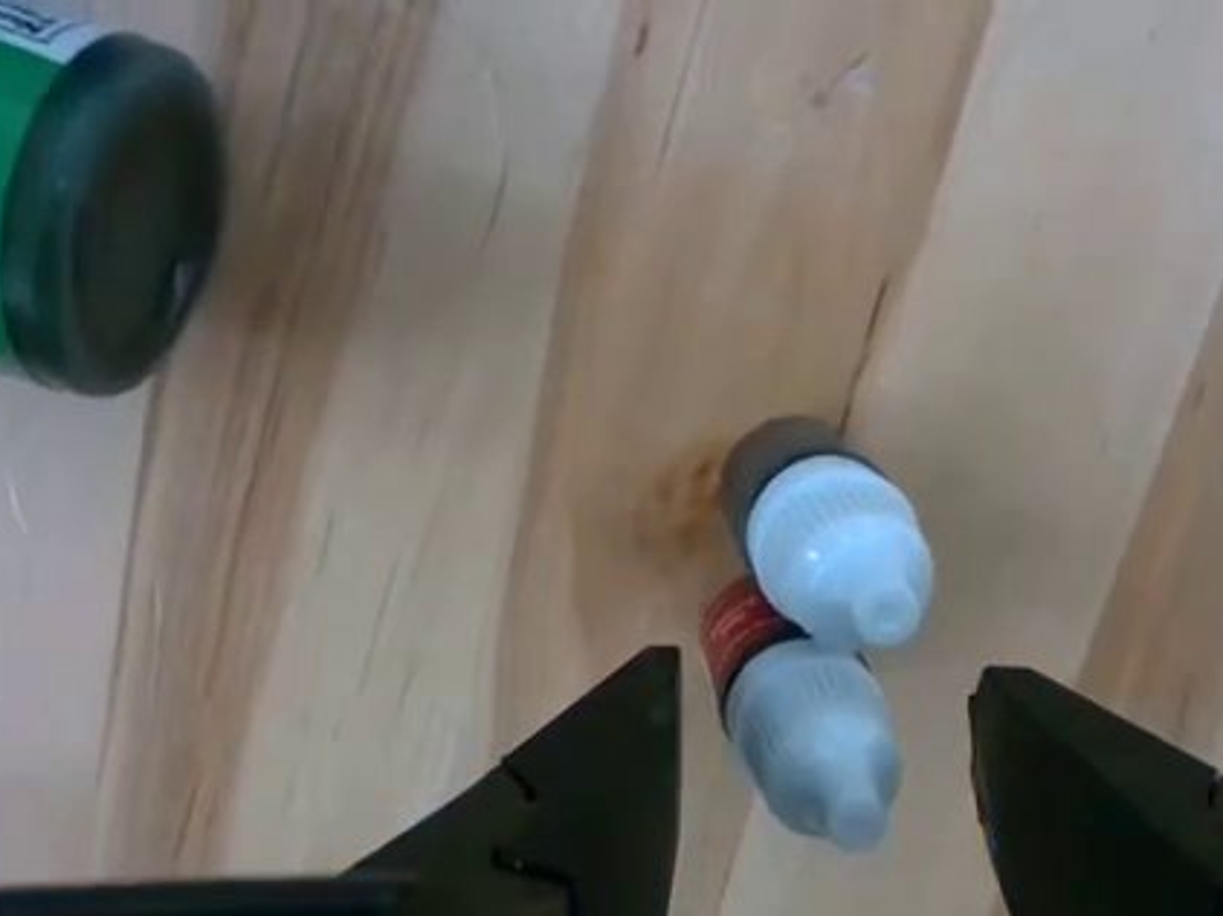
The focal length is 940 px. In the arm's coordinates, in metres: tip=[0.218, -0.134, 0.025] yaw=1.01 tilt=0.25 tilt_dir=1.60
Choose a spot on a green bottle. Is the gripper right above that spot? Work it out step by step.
Green bottle: at (21, 140)
Spot straight below the gripper: (839, 694)
Error right in the image ≈ -0.073 m
Error up in the image ≈ 0.057 m
Image right, in the arm's axes = (cos(yaw), sin(yaw)) = (cos(1.01), sin(1.01)) = (0.532, 0.847)
Image up, in the arm's axes = (-sin(yaw), cos(yaw)) = (-0.847, 0.532)
Move = error right × image right + error up × image up = -0.073 × (0.532, 0.847) + 0.057 × (-0.847, 0.532) = (-0.087, -0.032) m
Goal = tip + move = (0.218, -0.134) + (-0.087, -0.032) = (0.131, -0.166) m
Length of the move = √((-0.087)² + (-0.032)²) = 0.093 m
Lined up (within 0.02 m)? 0.093 ≥ 0.02, so no
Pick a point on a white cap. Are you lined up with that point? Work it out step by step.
White cap: at (839, 552)
Spot straight below the gripper: (839, 694)
Error right in the image ≈ -0.006 m
Error up in the image ≈ 0.020 m
Image right, in the arm's axes = (cos(yaw), sin(yaw)) = (cos(1.01), sin(1.01)) = (0.532, 0.847)
Image up, in the arm's axes = (-sin(yaw), cos(yaw)) = (-0.847, 0.532)
Move = error right × image right + error up × image up = -0.006 × (0.532, 0.847) + 0.020 × (-0.847, 0.532) = (-0.020, 0.006) m
Goal = tip + move = (0.218, -0.134) + (-0.020, 0.006) = (0.198, -0.128) m
Length of the move = √((-0.020)² + 0.006²) = 0.021 m
Lined up (within 0.02 m)? 0.021 ≥ 0.02, so no
